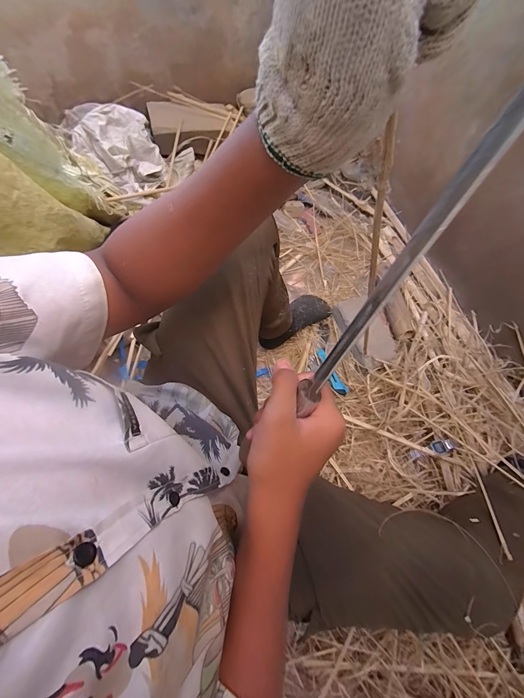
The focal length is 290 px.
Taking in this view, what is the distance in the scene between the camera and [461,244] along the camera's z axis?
785 mm

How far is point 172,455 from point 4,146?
55.3 centimetres

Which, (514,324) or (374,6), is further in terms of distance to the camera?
(514,324)

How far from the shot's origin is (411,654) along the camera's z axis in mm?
520

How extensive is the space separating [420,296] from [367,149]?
1.788ft

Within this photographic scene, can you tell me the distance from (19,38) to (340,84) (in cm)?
118.0

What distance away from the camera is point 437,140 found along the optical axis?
76.5 cm

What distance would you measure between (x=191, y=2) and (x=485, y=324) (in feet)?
3.900

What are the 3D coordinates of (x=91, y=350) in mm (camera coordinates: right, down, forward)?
(-157, 1, 269)

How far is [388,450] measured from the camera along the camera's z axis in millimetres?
696

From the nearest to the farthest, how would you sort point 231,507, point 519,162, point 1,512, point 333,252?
point 1,512
point 231,507
point 519,162
point 333,252

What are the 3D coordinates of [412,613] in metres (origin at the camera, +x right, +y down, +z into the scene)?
(0.194, 0.341, 0.377)

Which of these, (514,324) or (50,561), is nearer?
(50,561)

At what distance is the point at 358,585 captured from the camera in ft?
1.263

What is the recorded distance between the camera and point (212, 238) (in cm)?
21.8

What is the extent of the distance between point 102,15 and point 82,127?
273 mm

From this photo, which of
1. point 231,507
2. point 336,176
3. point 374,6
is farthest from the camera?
point 336,176

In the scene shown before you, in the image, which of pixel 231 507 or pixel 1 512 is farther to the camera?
pixel 231 507

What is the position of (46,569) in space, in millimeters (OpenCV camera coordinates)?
(-104, 106, 141)

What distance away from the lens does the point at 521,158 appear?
0.601m

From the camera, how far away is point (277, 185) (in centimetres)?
18.0

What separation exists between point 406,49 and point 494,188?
778 mm

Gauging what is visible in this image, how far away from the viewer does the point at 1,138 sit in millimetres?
438
